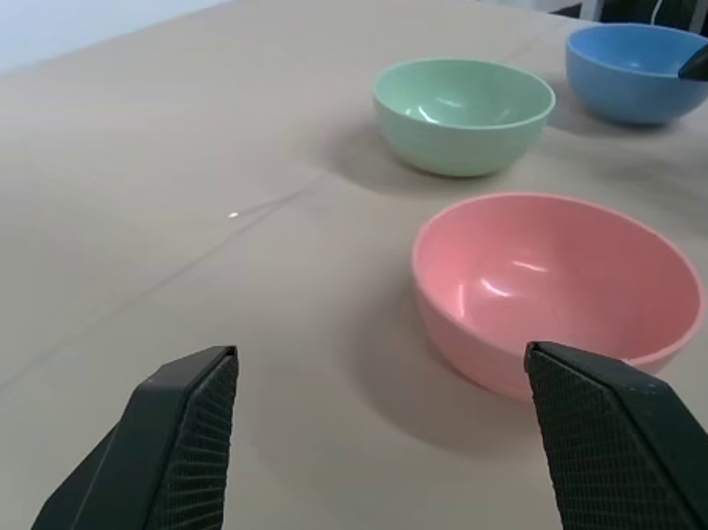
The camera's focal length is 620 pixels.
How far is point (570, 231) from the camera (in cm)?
32.7
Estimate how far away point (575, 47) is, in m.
0.54
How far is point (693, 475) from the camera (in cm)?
6.4
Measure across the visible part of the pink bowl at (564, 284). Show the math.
Real size ≈ 12.4 cm
Endpoints: (422, 315), (687, 259)
Size in the image = √((687 - 422)² + (315 - 259)²) = 271 px
